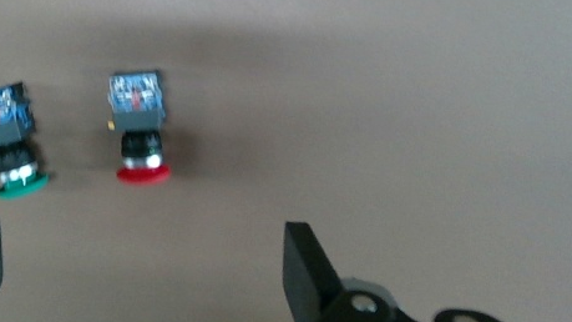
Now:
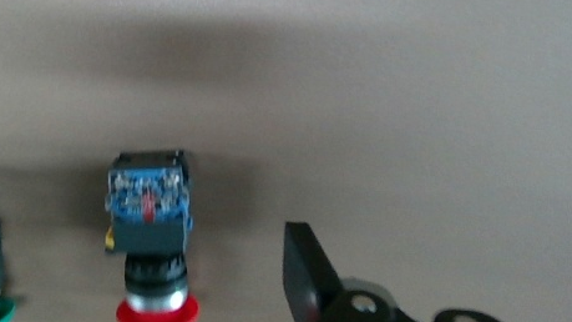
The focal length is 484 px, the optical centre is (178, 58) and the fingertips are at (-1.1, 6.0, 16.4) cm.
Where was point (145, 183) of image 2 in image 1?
[133, 85]
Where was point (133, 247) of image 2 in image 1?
[126, 127]
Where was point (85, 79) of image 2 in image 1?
[92, 37]
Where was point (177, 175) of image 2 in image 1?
[154, 79]
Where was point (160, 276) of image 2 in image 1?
[143, 144]
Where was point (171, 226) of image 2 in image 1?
[150, 113]
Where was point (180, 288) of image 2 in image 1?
[157, 153]
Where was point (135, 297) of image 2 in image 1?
[127, 159]
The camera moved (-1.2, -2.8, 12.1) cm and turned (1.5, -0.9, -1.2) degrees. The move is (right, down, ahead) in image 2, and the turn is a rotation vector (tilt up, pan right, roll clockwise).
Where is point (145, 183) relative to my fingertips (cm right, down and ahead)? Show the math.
Same point in image 1: (133, 85)
Lens distortion: small
Corrected for the turn = (133, 85) rotated by (-1.5, 0.9, 1.2) degrees = (140, 97)
Disparity in y = 97 - 183 = -86 px
Pixels from centre = 97 - 58 = 39 px
Depth = (focal length · move down - pixels from centre · move ahead) / disparity = (484 · (-2.8) - 39 · 12.1) / (-86) = (-1355.2 - 471.9) / (-86) = -1827.1 / (-86) = 21.2 cm
Right of the camera = (x - centre x) · depth / focal length = (145 - 178) · 21.2 / 484 = -1.4 cm
Down from the camera = (y - centre y) · depth / focal length = (183 - 58) · 21.2 / 484 = 5.5 cm
From the fingertips = (right, down, depth) - fingertips = (-1.4, 5.5, 21.2) - (-1.1, 6.0, 16.4) = (-0.3, -0.5, 4.8) cm
Between the fingers? no
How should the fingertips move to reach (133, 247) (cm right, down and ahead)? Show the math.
Same point in image 1: (126, 127)
Lens distortion: small
Corrected for the turn = (126, 127) rotated by (-1.5, 0.9, 1.2) degrees = (132, 139)
Disparity in y = 139 - 247 = -108 px
Pixels from centre = 139 - 58 = 81 px
Depth = (focal length · move down - pixels from centre · move ahead) / disparity = (484 · (-2.8) - 81 · 12.1) / (-108) = (-1355.2 - 980.1) / (-108) = -2335.3 / (-108) = 21.6 cm
Right of the camera = (x - centre x) · depth / focal length = (133 - 178) · 21.6 / 484 = -2.0 cm
Down from the camera = (y - centre y) · depth / focal length = (247 - 58) · 21.6 / 484 = 8.4 cm
From the fingertips = (right, down, depth) - fingertips = (-2.0, 8.4, 21.6) - (-1.1, 6.0, 16.4) = (-0.9, 2.4, 5.2) cm
Between the fingers? no
